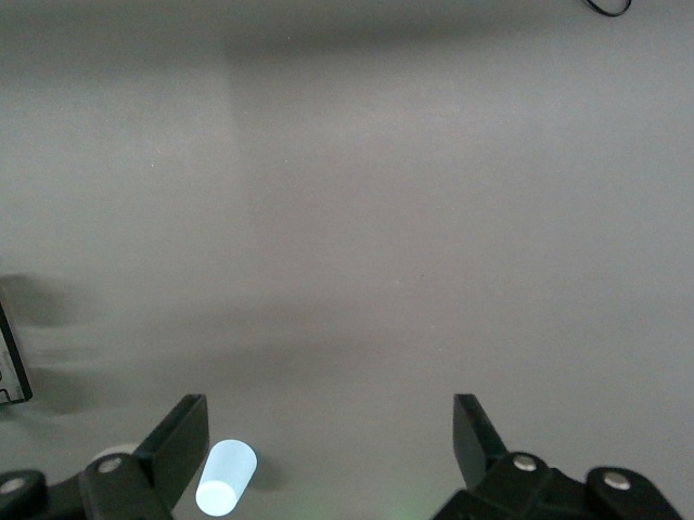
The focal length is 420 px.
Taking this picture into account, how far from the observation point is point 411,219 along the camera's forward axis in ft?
1.919

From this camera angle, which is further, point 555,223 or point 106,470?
point 555,223

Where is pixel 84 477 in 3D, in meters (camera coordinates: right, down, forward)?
(-0.065, 0.053, 0.102)

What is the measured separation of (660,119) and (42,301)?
904 millimetres

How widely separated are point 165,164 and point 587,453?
2.537ft

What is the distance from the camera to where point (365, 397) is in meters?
0.641

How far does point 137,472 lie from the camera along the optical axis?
0.103 metres

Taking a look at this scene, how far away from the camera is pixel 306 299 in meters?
0.609

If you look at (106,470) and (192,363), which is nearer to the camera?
(106,470)

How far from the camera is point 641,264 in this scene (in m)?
0.598

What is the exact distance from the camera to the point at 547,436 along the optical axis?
65.5 cm

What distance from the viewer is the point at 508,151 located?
1.854 feet

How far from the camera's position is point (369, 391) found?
640 mm

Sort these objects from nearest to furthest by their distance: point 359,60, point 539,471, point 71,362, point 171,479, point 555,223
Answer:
point 539,471 → point 171,479 → point 359,60 → point 555,223 → point 71,362

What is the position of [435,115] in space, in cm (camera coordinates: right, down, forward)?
(11.4, -19.5, 55.6)

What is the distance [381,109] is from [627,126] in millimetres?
332

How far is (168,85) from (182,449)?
543 millimetres

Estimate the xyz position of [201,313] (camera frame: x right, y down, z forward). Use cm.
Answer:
(-21.8, 7.6, 61.3)

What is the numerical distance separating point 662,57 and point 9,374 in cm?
102.1

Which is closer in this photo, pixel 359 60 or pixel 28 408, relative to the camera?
pixel 359 60

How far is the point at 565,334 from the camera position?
62.0 centimetres

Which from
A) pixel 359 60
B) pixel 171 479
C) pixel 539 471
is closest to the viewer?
pixel 539 471

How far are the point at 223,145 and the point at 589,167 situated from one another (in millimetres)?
498
